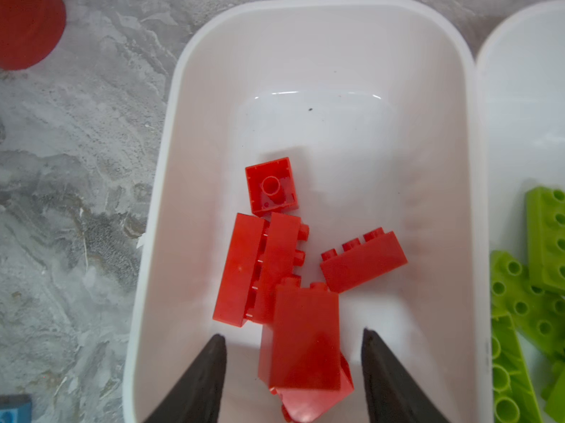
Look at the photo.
Question: In standard image coordinates, is the x value of the red pencil cup at column 12, row 30 less than half the image width? Return JSON.
Answer: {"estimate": "yes"}

Question: Should a centred tool travel towards or away from the left side of the frame to grab the red pencil cup at column 12, row 30? Return JSON.
Answer: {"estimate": "towards"}

